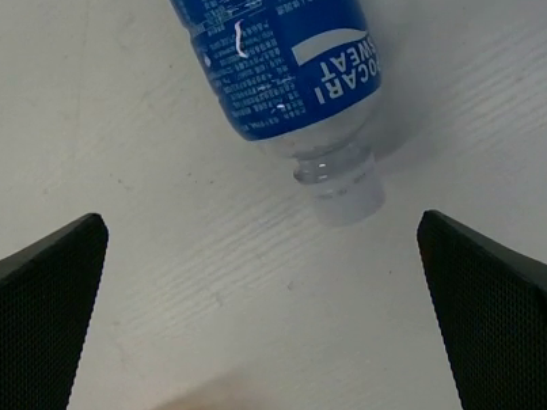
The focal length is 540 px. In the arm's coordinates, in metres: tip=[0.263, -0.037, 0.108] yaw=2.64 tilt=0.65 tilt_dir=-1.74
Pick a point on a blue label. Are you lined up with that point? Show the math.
Blue label: at (269, 38)
Going straight down, the gripper lands at: (297, 160)
Offset right in the picture ≈ -0.007 m
Offset up in the picture ≈ 0.045 m
Picture right, in the arm's axes = (cos(yaw), sin(yaw)) = (cos(2.64), sin(2.64)) = (-0.877, 0.481)
Picture up, in the arm's axes = (-sin(yaw), cos(yaw)) = (-0.481, -0.877)
Move = offset right · picture right + offset up · picture up = -0.007 · (-0.877, 0.481) + 0.045 · (-0.481, -0.877) = (-0.016, -0.043) m
Target = tip + move = (0.263, -0.037) + (-0.016, -0.043) = (0.247, -0.080) m
Distance to move = √((-0.016)² + (-0.043)²) = 0.046 m
Lined up (within 0.02 m)? 0.046 ≥ 0.02, so no
